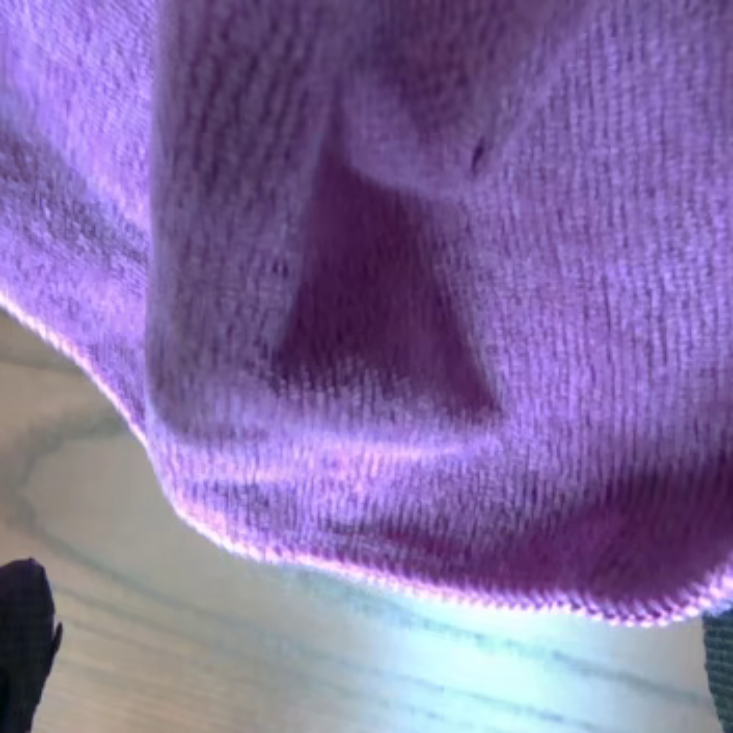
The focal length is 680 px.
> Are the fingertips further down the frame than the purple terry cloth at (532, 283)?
yes
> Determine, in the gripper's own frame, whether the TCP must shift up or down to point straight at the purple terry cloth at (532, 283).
up
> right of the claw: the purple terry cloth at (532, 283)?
yes
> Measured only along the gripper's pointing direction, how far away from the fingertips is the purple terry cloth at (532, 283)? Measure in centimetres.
approx. 3.3 centimetres
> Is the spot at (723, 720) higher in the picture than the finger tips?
no
